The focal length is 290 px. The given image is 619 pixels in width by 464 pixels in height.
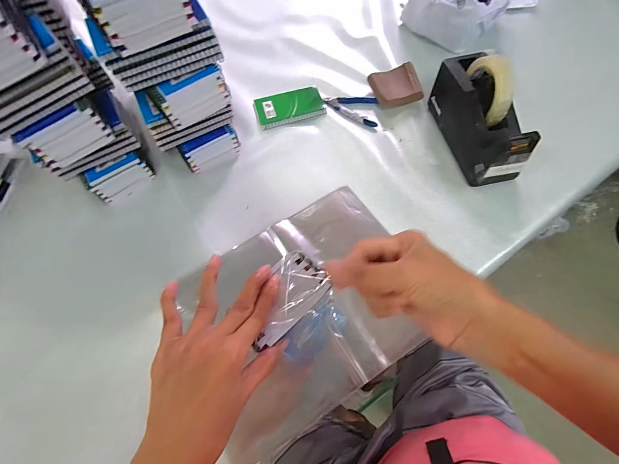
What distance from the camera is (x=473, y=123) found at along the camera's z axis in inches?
17.54

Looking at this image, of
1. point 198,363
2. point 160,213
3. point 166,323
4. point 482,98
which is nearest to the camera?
point 198,363

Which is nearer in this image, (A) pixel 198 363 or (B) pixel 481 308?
(B) pixel 481 308

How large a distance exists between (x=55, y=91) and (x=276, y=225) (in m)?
0.323

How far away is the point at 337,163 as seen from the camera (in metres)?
0.522

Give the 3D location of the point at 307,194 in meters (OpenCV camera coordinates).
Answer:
(-0.004, -0.064, 0.505)

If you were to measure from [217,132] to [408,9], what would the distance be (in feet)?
1.739

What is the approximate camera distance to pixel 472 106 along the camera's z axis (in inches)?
17.36

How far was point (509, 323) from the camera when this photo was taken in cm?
18.8

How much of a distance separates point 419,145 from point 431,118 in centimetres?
6.9

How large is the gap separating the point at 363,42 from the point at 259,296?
0.625 m

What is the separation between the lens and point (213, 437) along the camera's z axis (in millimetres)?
203

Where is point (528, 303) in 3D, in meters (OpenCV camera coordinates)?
(1.219, 0.397, 1.621)

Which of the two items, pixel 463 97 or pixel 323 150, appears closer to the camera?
pixel 463 97

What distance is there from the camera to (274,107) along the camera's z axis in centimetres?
57.5

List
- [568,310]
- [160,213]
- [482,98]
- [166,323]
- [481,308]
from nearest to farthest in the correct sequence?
[481,308] < [166,323] < [482,98] < [160,213] < [568,310]

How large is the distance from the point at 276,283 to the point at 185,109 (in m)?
0.288

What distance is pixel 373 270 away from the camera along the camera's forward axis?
21.3cm

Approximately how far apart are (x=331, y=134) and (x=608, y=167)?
0.456 meters

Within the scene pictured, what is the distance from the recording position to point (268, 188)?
1.657ft

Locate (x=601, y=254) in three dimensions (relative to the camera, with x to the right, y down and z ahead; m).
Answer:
(1.358, 0.103, 1.355)

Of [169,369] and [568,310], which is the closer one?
[169,369]

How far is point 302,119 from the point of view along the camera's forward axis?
562 millimetres
